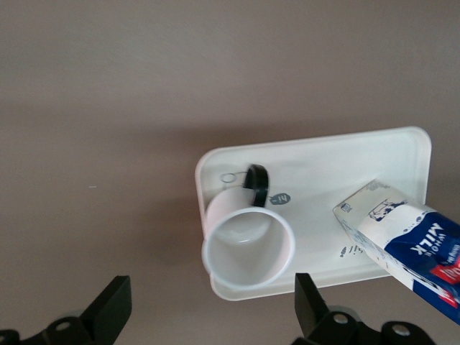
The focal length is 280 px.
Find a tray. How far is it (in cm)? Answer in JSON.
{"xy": [315, 172], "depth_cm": 36.4}
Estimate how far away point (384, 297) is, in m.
0.436
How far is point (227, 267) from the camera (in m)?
0.325
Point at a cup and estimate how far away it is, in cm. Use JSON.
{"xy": [249, 244], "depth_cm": 38.0}
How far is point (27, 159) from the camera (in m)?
0.320
